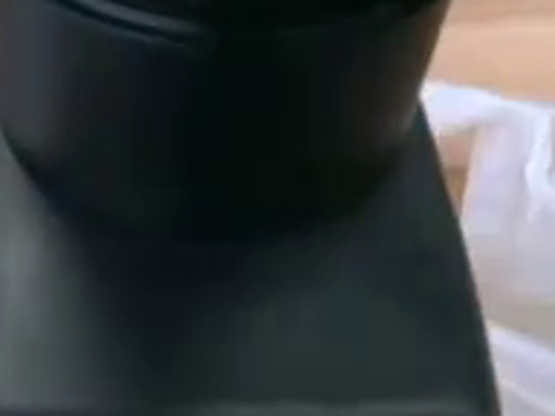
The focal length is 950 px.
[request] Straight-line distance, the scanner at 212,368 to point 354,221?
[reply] Approx. 1.7cm
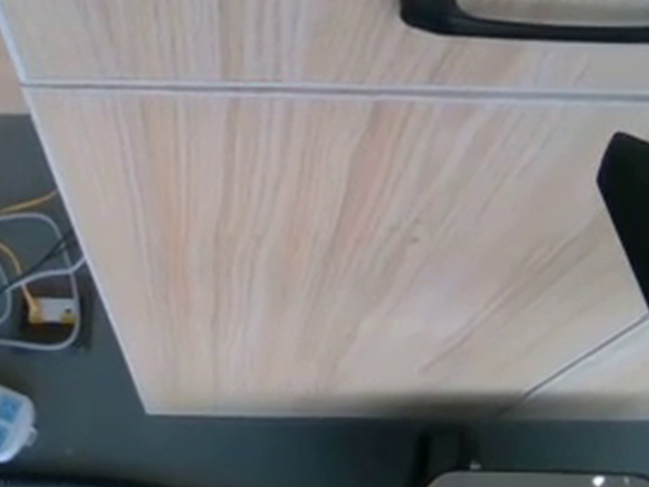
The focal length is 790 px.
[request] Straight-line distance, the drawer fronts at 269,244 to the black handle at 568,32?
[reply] Approx. 25.9cm
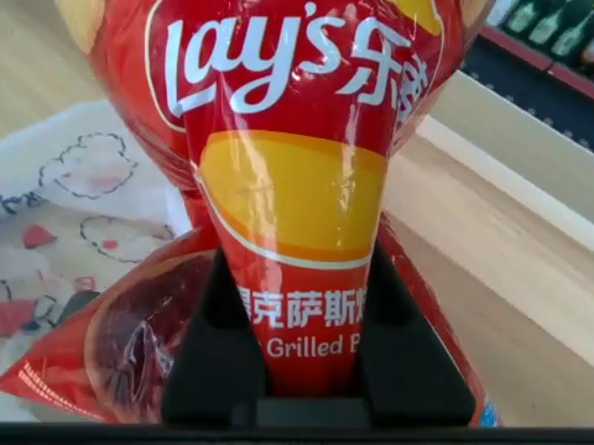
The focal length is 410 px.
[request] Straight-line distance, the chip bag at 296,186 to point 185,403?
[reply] Approx. 3.9cm
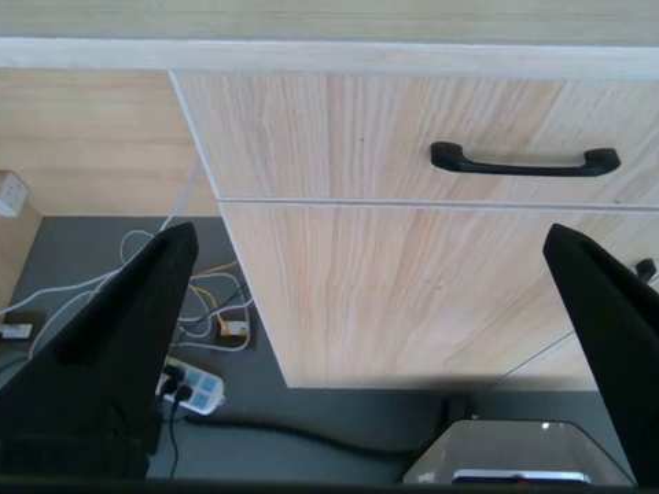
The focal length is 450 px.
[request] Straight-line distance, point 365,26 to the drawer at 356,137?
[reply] Approx. 7.6cm
